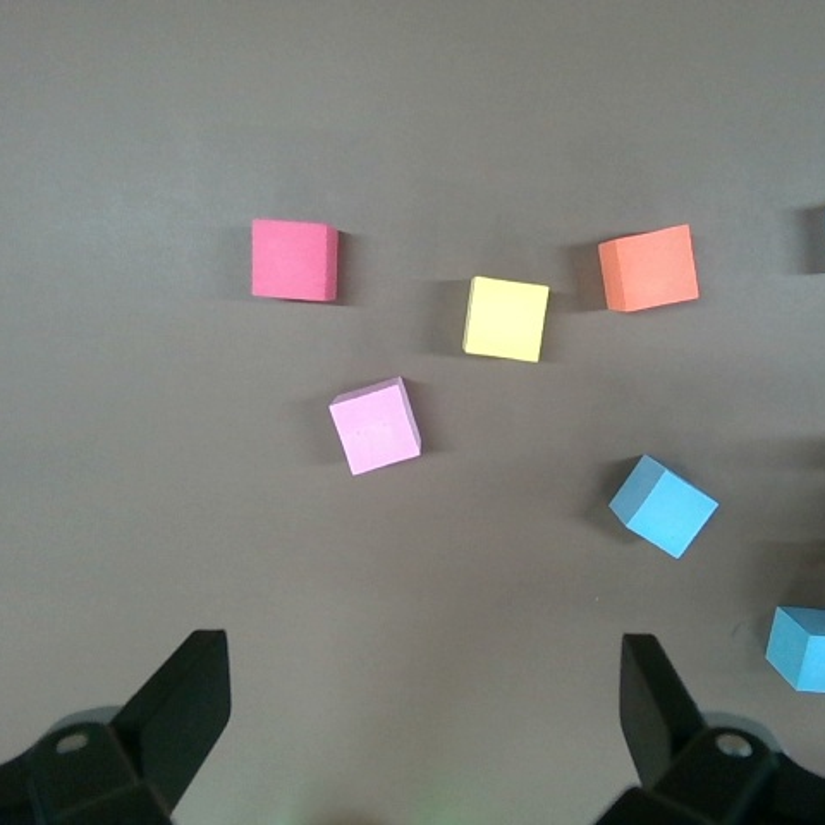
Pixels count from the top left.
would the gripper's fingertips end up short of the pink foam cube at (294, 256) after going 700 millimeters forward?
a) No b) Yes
a

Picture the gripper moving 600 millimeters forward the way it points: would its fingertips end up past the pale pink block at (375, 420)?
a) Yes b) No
a

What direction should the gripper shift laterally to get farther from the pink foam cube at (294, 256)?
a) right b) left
a

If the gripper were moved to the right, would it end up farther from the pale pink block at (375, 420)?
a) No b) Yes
b

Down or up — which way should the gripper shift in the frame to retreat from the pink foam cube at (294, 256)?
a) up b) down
b

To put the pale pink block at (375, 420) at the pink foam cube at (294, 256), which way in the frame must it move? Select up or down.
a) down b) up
b

